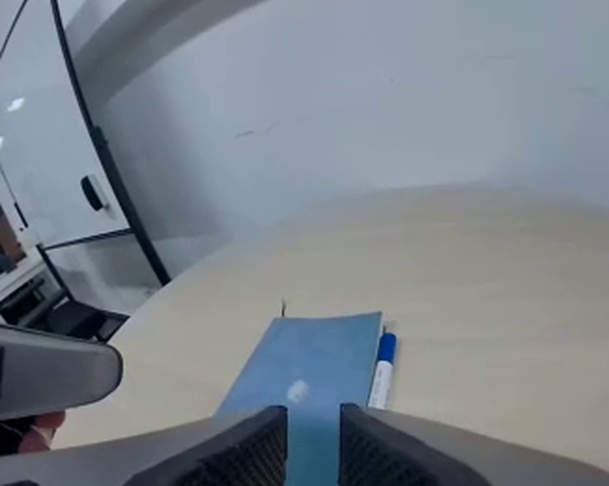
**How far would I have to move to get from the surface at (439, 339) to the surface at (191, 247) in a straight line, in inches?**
I'd say 47.1 inches.

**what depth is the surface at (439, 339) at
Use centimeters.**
28.0 centimeters from the camera.

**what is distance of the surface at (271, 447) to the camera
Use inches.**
Its depth is about 3.3 inches.

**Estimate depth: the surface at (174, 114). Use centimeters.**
I'd estimate 95.3 centimeters.

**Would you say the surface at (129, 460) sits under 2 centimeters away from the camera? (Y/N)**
N

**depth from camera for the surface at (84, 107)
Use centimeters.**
The camera is 69.0 centimeters from the surface at (84, 107).

